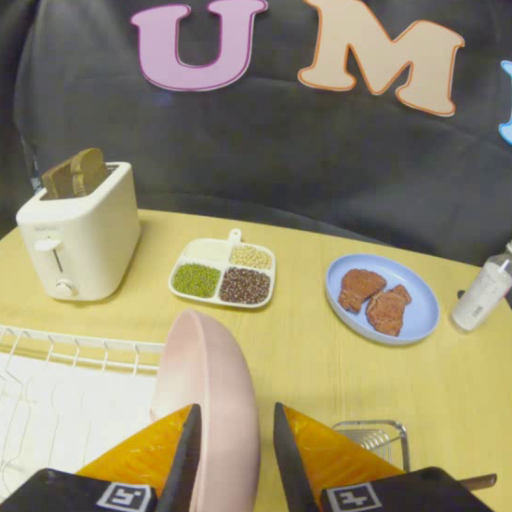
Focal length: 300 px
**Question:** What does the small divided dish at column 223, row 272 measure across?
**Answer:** roughly 6.4 inches

